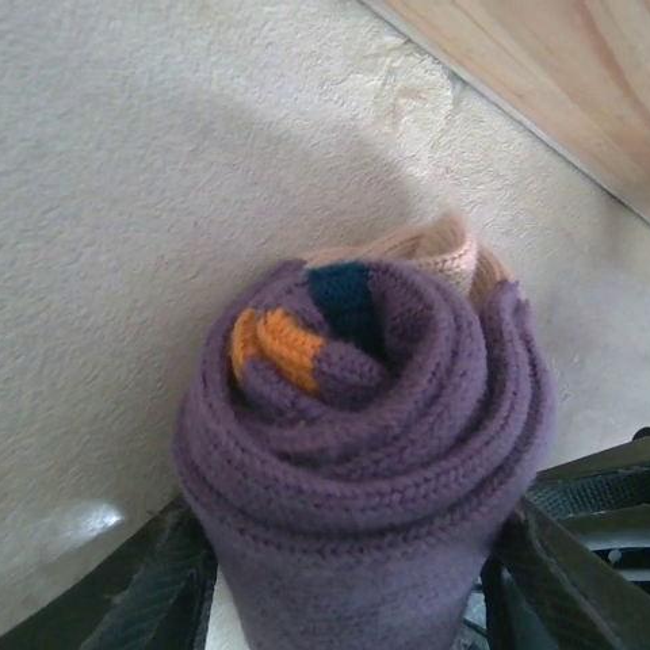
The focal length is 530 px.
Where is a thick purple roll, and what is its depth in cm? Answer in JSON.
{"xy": [363, 432], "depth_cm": 6.3}
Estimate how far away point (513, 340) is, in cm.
7.6
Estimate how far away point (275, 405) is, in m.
0.069
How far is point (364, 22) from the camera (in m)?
0.102
